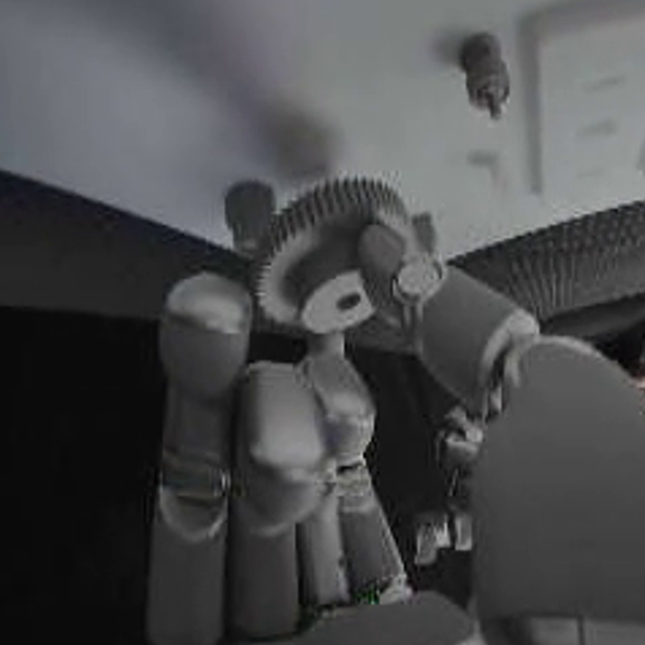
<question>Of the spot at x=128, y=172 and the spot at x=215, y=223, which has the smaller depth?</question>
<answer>spot at x=128, y=172</answer>
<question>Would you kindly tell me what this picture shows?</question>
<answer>It shows a close-up of a grey robotic hand gripping a gear in front of a pale surface with a few small dark objects on it.</answer>
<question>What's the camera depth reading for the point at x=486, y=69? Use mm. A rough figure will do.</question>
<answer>93</answer>
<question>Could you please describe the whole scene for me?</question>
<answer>A grey robotic hand with jointed fingers is holding a toothed gear between its thumb and fingers. Behind it is a pale surface with a few small dark objects on it, including one near the top right, and a ribbed, curved dark shape lies at the right. The picture looks almost entirely grey, and the lower left is very dark.</answer>
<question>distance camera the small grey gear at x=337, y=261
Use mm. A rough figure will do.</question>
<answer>119</answer>
